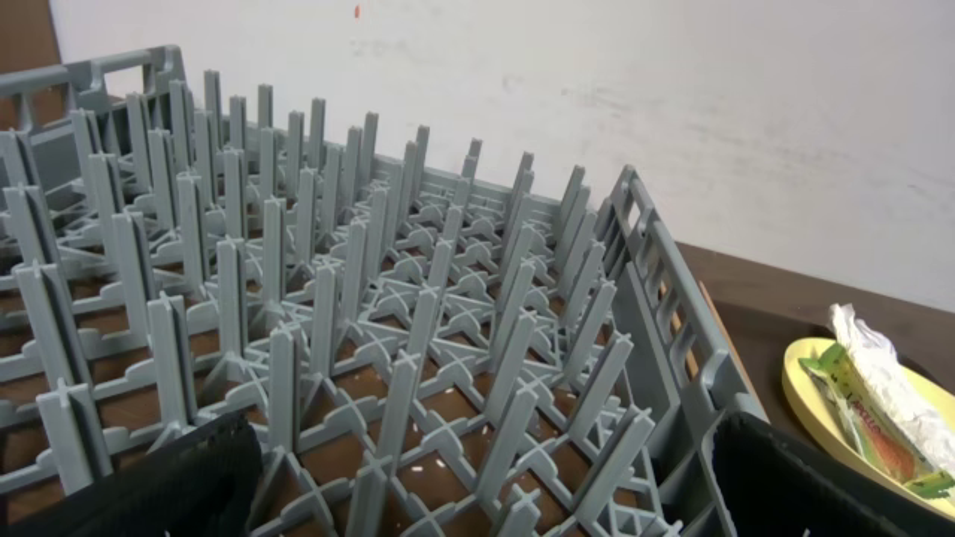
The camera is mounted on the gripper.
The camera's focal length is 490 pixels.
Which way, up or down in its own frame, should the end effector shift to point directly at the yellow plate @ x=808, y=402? down
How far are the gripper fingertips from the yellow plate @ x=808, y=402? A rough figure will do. 394 millimetres
